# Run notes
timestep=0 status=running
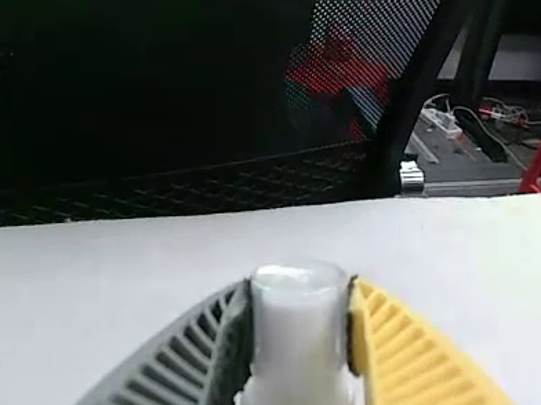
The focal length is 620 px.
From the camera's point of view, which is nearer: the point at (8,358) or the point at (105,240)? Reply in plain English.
It looks like the point at (8,358) is nearer.
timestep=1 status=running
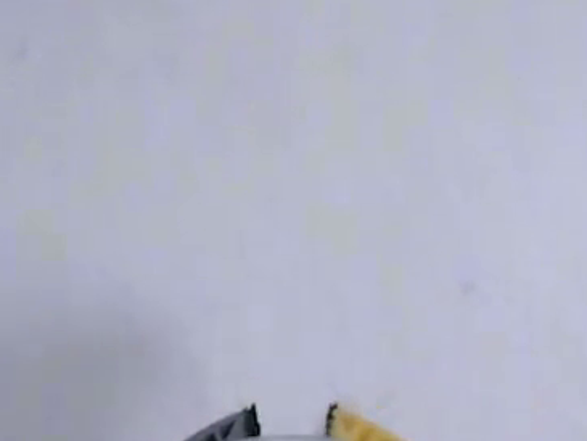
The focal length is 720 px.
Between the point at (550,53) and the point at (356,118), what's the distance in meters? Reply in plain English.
My estimate is 0.062 metres.
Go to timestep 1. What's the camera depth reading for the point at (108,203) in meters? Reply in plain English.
It's 0.193 metres away.
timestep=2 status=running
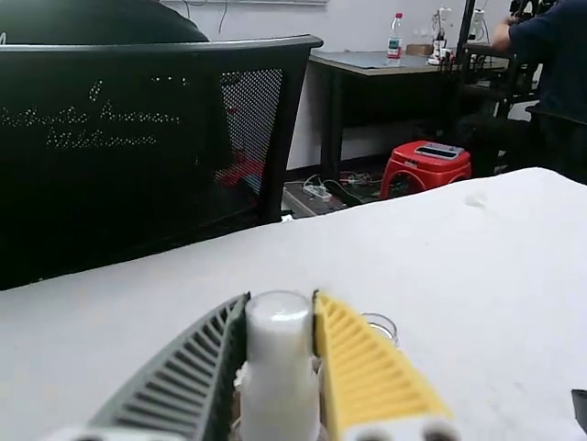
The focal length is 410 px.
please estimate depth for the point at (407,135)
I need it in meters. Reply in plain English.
That's 2.317 metres.
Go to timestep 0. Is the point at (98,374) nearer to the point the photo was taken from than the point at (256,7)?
yes
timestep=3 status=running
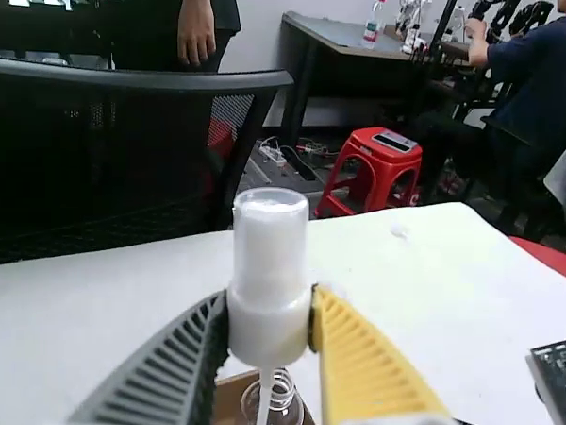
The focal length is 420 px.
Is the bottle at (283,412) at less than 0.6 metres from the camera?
yes
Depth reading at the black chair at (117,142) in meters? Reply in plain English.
I'd say 0.548 metres.
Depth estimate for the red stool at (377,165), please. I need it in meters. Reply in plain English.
Depth: 1.650 metres.
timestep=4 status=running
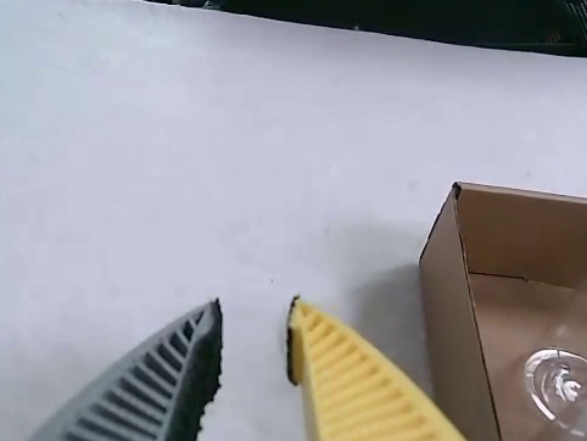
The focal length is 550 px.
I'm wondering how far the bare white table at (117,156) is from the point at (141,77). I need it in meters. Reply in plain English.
Looks like 0.080 metres.
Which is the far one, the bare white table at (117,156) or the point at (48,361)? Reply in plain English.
The bare white table at (117,156) lies farther out.
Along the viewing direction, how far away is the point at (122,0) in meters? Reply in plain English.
Approximately 0.421 metres.
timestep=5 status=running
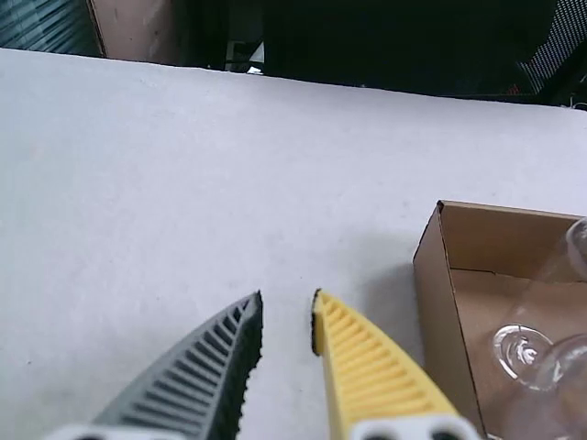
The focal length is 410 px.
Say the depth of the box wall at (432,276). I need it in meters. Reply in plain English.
I'd say 0.225 metres.
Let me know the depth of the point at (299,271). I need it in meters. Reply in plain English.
0.256 metres, roughly.
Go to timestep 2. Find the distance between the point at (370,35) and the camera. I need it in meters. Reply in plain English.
Approximately 2.076 metres.
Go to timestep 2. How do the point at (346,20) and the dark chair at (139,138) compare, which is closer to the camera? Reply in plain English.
That's the dark chair at (139,138).
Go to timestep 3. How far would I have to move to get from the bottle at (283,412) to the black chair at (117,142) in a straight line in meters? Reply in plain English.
Roughly 0.407 metres.
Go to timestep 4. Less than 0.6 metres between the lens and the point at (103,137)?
yes
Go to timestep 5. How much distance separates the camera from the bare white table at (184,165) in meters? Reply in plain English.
The camera is 0.321 metres from the bare white table at (184,165).
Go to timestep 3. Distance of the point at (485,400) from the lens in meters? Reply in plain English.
Maybe 0.416 metres.
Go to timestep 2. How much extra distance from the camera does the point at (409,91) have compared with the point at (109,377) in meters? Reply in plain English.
1.814 metres behind.
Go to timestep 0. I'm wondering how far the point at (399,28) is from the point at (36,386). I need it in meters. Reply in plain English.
Just about 0.379 metres.
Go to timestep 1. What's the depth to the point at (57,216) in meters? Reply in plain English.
0.191 metres, roughly.
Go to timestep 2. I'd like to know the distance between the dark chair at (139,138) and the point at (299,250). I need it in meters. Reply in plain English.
That's roughly 0.223 metres.
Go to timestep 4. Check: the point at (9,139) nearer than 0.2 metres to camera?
no
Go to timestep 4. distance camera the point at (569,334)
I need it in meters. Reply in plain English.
Depth: 0.254 metres.
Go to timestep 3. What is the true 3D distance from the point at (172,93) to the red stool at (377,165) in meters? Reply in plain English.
The distance is about 1.253 metres.
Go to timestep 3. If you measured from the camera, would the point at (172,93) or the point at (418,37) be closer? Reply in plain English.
Pretty sure it's the point at (172,93).
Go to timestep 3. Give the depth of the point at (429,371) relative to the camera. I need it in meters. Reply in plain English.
Looks like 0.434 metres.
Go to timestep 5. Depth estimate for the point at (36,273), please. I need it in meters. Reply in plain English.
Somewhere near 0.239 metres.
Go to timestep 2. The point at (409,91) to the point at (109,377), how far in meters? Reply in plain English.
They're about 2.094 metres apart.
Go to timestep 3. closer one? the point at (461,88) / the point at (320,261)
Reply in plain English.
the point at (320,261)
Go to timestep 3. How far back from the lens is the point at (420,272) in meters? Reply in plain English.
I'd estimate 0.567 metres.
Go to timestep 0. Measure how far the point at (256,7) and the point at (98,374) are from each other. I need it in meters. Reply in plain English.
approx 0.274 metres
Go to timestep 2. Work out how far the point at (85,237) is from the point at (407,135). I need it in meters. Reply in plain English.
Around 2.070 metres, point to point.
